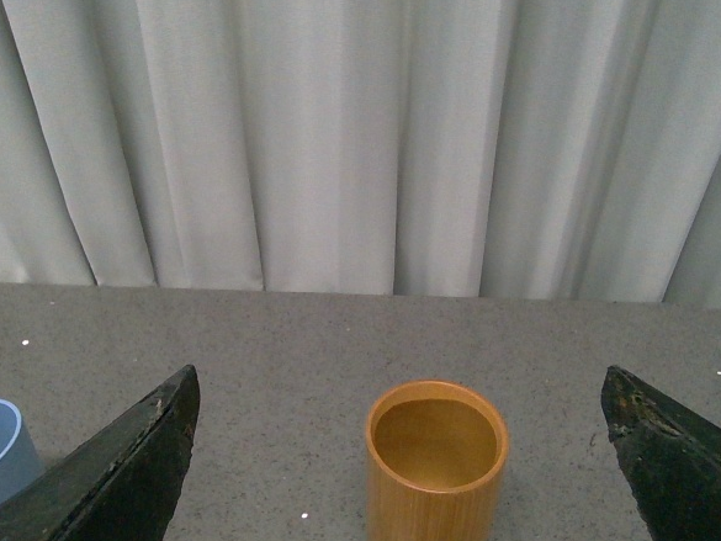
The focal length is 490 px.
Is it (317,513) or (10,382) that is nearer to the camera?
(317,513)

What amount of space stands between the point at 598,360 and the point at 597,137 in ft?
0.815

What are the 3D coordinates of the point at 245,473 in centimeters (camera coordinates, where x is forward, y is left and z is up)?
(40.6, 9.6, -17.0)

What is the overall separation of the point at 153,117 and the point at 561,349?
52.6 cm

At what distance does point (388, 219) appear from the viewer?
1.965 feet

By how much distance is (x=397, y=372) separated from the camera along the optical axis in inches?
20.18

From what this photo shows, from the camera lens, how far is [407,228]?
2.062 ft

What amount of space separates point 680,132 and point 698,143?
21 mm

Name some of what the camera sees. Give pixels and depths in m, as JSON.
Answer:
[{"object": "holder", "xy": [435, 475], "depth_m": 0.344}]

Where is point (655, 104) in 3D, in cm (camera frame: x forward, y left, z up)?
(55.2, -33.1, 18.7)

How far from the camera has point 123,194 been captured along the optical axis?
57.7 centimetres

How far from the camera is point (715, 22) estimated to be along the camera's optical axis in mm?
491

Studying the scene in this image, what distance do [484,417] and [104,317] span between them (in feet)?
1.576

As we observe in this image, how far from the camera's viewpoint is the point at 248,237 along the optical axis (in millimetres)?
606

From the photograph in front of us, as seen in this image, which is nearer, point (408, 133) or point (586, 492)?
point (586, 492)

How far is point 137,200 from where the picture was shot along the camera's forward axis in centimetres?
60.4

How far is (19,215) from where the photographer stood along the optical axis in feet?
1.946

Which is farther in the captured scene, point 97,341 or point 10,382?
point 97,341
